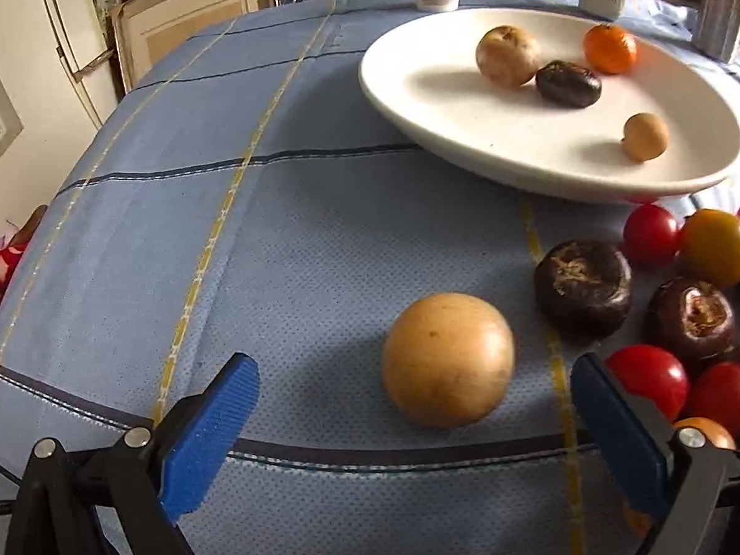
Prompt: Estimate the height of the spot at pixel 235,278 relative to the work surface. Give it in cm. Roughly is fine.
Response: Its height is 0 centimeters.

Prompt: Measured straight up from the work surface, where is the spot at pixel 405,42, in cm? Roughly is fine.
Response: Its height is 3 centimeters.

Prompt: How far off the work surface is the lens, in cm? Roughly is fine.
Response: The camera is at 13 centimeters.

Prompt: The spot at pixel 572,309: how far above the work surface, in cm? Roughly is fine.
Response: Its height is 2 centimeters.

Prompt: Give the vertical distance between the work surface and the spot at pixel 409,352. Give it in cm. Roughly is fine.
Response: It's 3 centimeters up.

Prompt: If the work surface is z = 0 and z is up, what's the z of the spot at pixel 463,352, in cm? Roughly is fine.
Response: Its height is 3 centimeters.

